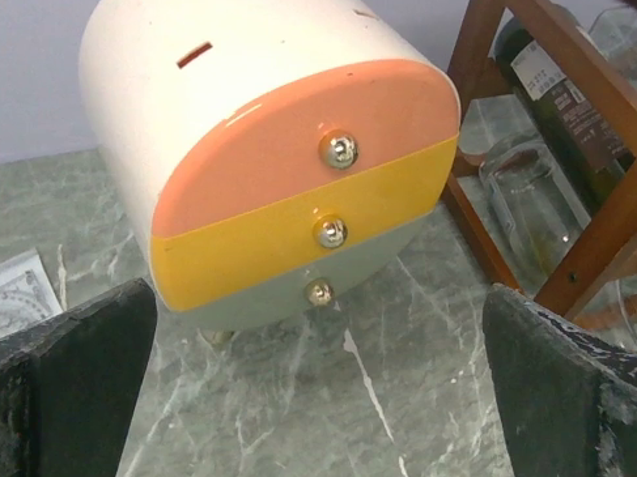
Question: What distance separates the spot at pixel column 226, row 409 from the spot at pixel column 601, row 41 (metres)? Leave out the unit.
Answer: 0.46

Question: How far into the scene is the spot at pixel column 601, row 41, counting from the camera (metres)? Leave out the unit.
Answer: 0.50

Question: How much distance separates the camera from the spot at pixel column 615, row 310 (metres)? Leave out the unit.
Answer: 0.48

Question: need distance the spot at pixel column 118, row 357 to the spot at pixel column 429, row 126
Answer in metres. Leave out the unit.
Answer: 0.28

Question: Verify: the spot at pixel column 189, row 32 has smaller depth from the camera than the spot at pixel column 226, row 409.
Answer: yes

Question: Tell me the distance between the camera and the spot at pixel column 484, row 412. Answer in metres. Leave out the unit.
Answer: 0.46

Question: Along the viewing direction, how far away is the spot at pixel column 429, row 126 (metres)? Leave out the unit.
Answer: 0.37

